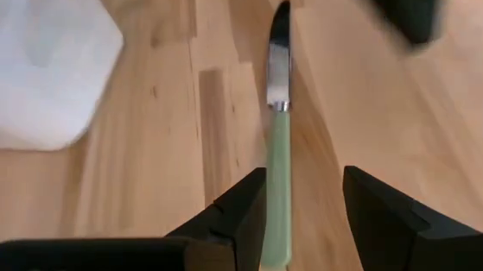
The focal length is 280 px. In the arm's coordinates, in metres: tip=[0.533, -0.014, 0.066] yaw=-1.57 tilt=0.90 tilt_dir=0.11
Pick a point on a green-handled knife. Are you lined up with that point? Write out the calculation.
Green-handled knife: at (277, 242)
Going straight down, the gripper lands at: (313, 218)
Gap right in the picture ≈ -0.021 m
Gap up in the picture ≈ -0.013 m
Picture right, in the arm's axes = (cos(yaw), sin(yaw)) = (cos(-1.57), sin(-1.57)) = (0.001, -1.000)
Picture up, in the arm's axes = (-sin(yaw), cos(yaw)) = (1.000, 0.001)
Move = gap right × picture right + gap up × picture up = -0.021 × (0.001, -1.000) + (-0.013) × (1.000, 0.001) = (-0.013, 0.021) m
New position = tip + move = (0.533, -0.014) + (-0.013, 0.021) = (0.520, 0.007) m
Length of the move = √((-0.013)² + 0.021²) = 0.025 m
Lined up (within 0.02 m)? 0.025 ≥ 0.02, so no
